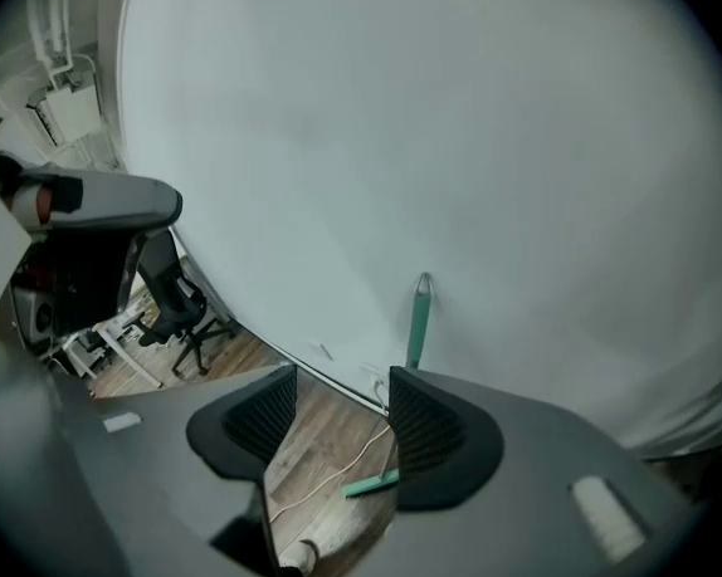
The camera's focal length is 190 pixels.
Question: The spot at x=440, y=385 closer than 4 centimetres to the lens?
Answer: No

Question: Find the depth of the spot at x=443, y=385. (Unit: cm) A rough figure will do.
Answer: Approximately 7 centimetres

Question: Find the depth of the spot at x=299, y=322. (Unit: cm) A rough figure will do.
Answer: Approximately 48 centimetres

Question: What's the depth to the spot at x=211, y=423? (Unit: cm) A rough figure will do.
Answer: Approximately 4 centimetres

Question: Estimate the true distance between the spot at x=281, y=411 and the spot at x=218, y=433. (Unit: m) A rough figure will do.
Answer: Approximately 0.04 metres

